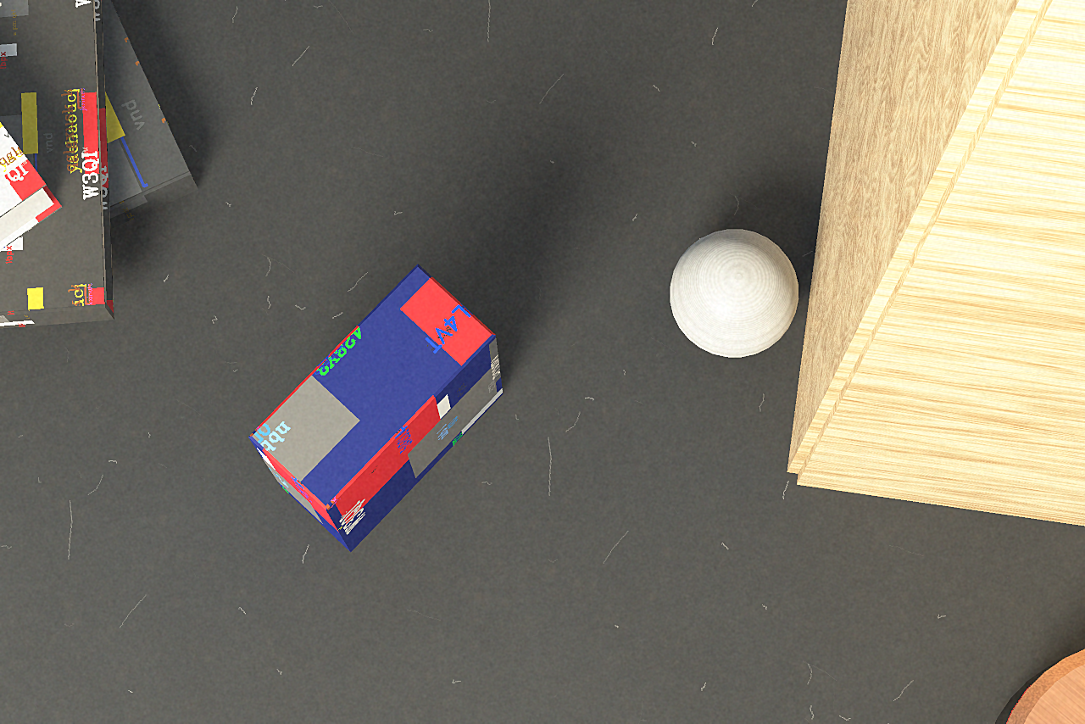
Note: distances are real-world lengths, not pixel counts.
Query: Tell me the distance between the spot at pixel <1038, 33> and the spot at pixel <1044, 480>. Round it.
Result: Best guess: 14 in.
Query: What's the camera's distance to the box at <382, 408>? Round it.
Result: That's 28 in.
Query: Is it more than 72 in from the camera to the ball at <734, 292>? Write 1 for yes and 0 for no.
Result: 0
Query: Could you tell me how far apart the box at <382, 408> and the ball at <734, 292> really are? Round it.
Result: About 5 in apart.
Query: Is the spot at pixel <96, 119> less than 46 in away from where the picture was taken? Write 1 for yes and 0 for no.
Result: 1
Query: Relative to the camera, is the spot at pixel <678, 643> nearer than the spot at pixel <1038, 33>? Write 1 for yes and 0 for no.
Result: 0
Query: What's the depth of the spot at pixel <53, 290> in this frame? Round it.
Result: About 30 in.
